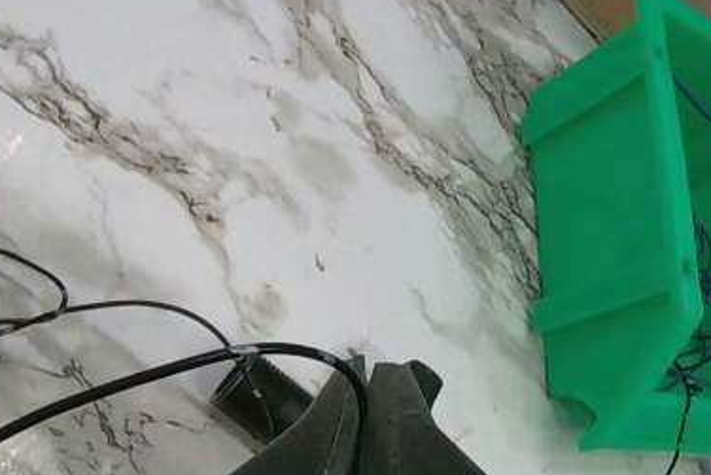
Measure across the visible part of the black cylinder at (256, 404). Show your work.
Physical span ≈ 1.9 cm
Edges: (240, 424), (282, 373)
Apparent span = √((282 - 240)² + (424 - 373)²) = 66 px
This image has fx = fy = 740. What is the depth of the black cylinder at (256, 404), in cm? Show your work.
Distance from the camera = focal length · physical span / apparent span = 740 · 1.9 / 66 = 21.3 cm
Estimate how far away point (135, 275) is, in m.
0.224
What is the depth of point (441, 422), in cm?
27.5
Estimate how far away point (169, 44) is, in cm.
25.3
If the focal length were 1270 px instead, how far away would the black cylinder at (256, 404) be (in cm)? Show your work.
Distance from the camera = focal length · physical span / apparent span = 1270 · 1.9 / 66 = 36.6 cm
